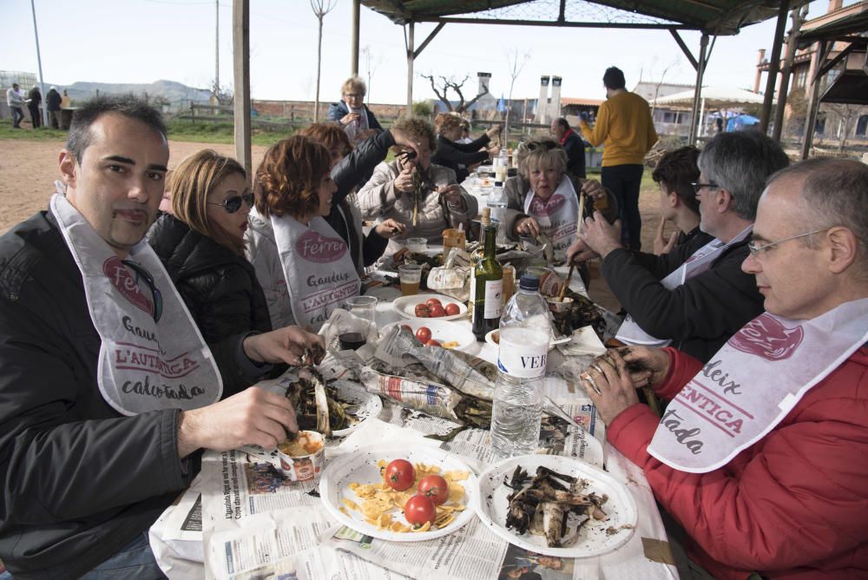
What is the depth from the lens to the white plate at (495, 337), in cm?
241.5
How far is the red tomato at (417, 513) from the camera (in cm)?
127.4
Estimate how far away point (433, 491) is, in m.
1.360
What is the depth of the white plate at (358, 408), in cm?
185.1
